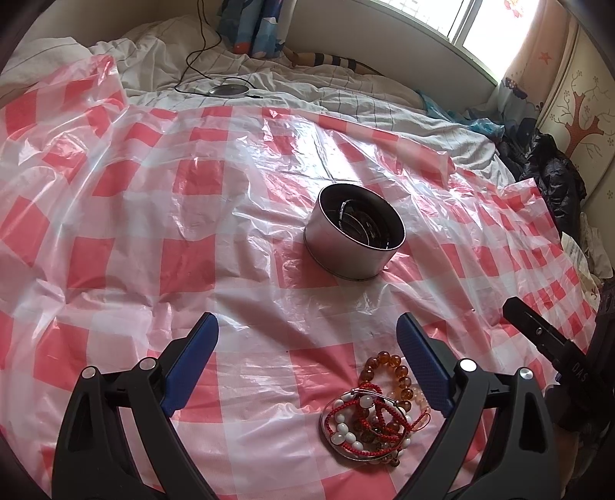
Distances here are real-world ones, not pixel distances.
range point [103, 281] to point [268, 186]: 20.9 centimeters
farther object (point [198, 417] | point [372, 195]): Point [372, 195]
camera depth of point [103, 281]: 15.5 centimeters
depth of point [296, 275]: 21.5 centimeters
point [187, 278] observed depth: 18.7 centimeters
